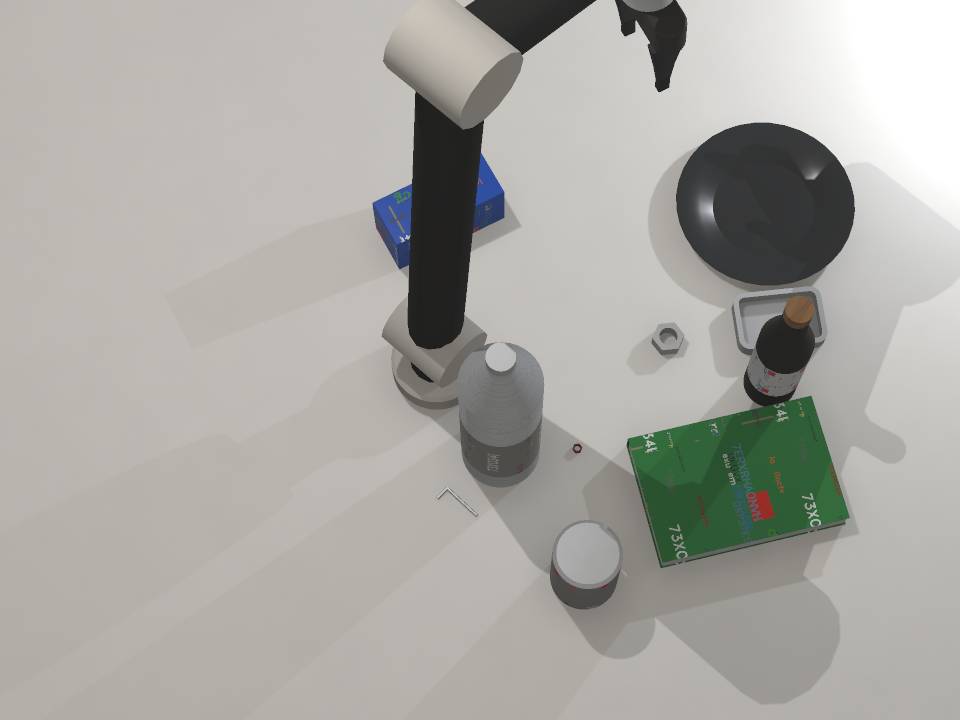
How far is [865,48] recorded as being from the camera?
2.309 metres

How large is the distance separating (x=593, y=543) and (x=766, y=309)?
1.259ft

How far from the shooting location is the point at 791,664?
81.06 inches

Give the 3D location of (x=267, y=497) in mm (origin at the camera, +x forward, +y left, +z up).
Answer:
(2127, 237, -154)

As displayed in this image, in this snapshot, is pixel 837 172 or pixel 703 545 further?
pixel 837 172

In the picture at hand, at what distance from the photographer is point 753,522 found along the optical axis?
2084 millimetres

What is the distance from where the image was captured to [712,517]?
208.6 centimetres

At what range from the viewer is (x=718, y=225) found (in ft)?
7.310

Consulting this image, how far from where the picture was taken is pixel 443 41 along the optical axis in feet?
5.015

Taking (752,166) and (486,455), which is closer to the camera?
(486,455)

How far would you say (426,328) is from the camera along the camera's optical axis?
1.991 m

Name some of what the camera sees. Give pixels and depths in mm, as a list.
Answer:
- bottle (500, 413): 1899 mm
- plate (765, 204): 2236 mm

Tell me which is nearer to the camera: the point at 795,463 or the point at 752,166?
the point at 795,463

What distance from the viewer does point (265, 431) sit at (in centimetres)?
215.3

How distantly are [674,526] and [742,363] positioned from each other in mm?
218

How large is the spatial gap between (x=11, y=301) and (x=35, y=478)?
0.715ft

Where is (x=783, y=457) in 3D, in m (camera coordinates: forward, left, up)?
(2.108, -0.336, -0.108)

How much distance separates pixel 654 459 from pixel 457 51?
71.6 cm
